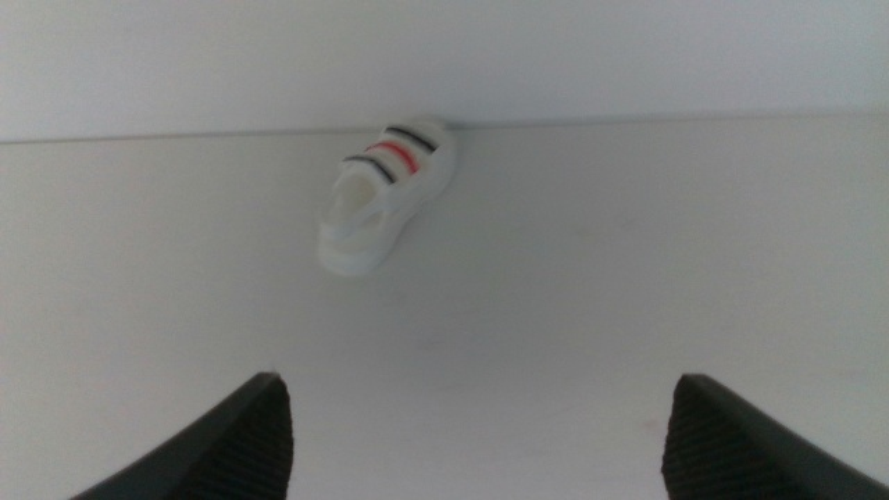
Which way is the shoe near (386,195), left or right of the gripper jaws? Use a full sentence.

In this image, the shoe near (386,195) sits on the gripper's left.

The shoe near (386,195) — how far ahead of the fingertips along the approach axis? Answer in m. Round it. Use a full sentence.

Depth-wise, along the approach, the shoe near (386,195) lies in front of the fingers by 0.28 m.

